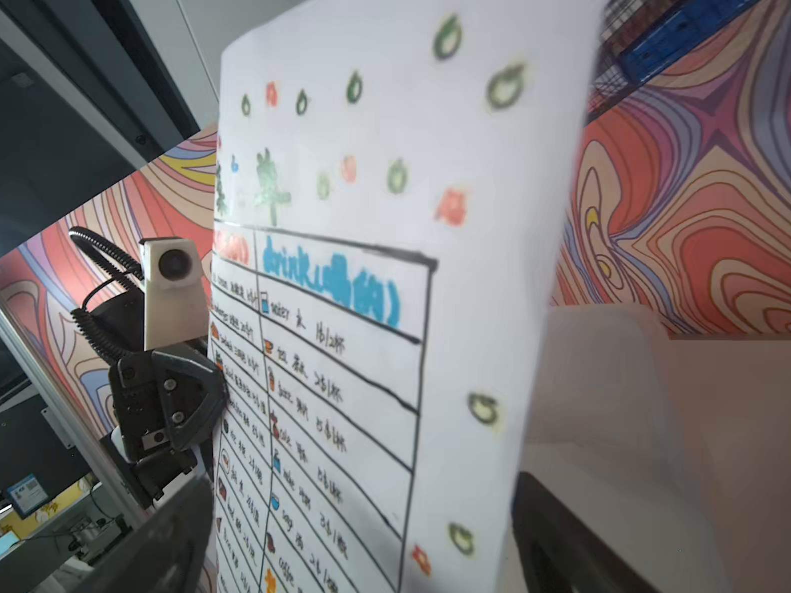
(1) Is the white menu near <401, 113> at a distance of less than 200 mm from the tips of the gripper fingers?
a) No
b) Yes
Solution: b) Yes
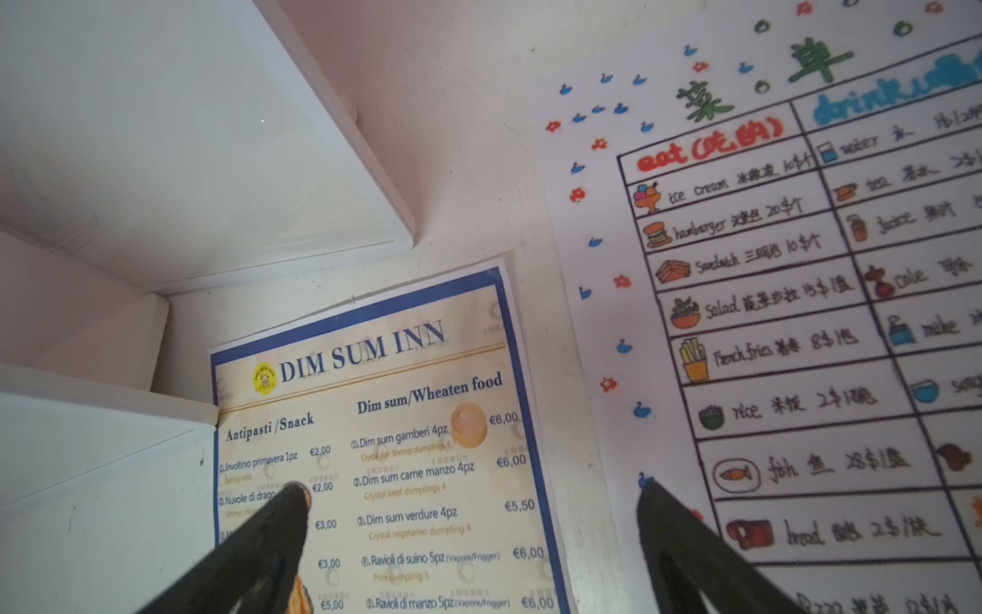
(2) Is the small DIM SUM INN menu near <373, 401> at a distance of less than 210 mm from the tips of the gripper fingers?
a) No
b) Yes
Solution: b) Yes
